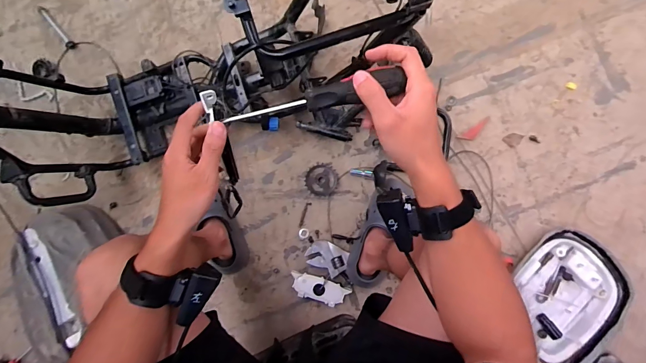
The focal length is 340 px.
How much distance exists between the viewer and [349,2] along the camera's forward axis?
3.116ft

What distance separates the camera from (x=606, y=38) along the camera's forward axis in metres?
0.944

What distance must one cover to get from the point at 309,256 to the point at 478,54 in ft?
2.322

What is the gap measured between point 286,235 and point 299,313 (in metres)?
0.188

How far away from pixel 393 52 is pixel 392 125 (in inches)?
3.12

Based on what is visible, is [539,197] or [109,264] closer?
[109,264]

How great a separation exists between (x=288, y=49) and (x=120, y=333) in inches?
16.36

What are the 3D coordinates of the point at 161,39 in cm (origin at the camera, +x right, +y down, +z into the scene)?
(-42.3, -37.4, 90.3)

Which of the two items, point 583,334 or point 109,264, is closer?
point 109,264

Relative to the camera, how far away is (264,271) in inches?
33.21

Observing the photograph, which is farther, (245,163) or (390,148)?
(245,163)

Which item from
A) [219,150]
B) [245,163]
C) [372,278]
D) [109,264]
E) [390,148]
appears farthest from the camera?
[245,163]

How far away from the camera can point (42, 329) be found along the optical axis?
2.405ft

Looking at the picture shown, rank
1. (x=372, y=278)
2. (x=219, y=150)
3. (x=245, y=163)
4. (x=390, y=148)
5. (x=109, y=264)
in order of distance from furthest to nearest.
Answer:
(x=245, y=163) → (x=372, y=278) → (x=109, y=264) → (x=219, y=150) → (x=390, y=148)

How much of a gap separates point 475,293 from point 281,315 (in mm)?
588

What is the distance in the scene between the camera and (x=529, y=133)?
90.5cm

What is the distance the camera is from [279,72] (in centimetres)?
79.0

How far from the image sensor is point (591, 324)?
2.715ft

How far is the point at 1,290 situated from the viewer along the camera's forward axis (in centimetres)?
78.6

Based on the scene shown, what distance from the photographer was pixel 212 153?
368 millimetres

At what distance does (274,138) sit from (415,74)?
1.962 feet

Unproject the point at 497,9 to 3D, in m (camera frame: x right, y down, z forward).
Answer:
(0.477, -0.470, 0.941)

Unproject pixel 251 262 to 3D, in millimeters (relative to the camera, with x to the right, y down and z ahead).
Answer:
(-176, 200, 848)
